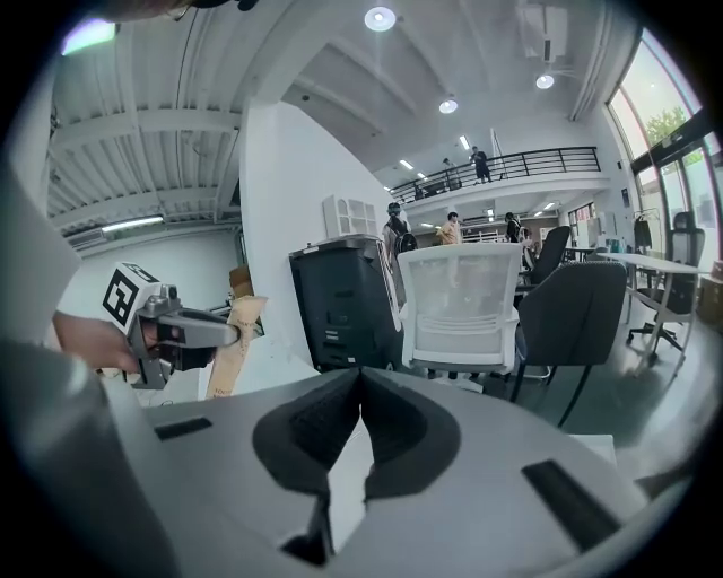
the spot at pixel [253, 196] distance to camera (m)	0.89
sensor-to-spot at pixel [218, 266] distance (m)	2.71
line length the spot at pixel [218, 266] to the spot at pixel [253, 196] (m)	2.76
